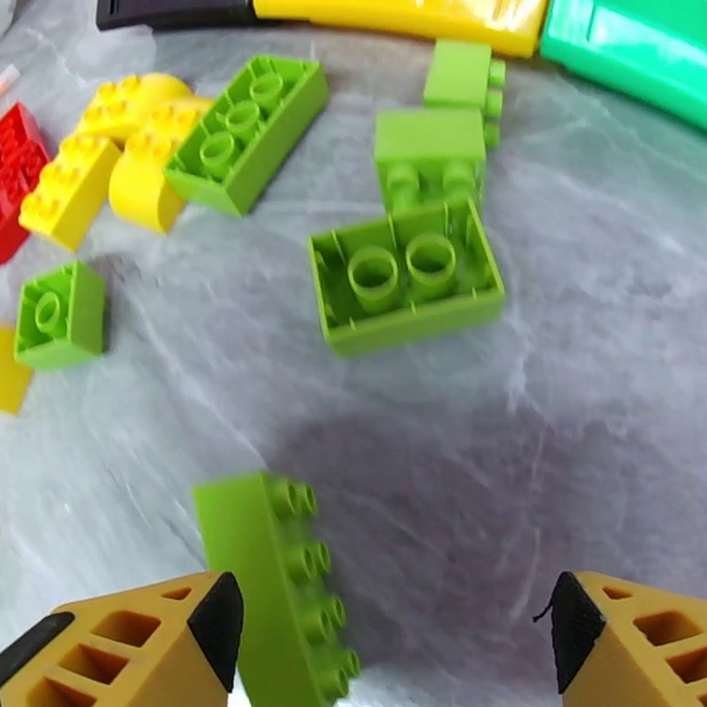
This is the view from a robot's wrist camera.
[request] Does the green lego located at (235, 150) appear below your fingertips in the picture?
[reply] No.
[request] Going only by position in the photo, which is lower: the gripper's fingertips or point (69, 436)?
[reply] In the photo, the gripper's fingertips appear lower than point (69, 436).
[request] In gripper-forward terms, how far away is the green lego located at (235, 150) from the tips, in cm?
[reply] About 10.8 centimetres.
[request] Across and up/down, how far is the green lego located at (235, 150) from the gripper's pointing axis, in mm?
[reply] Move 55 millimetres left and 78 millimetres up.
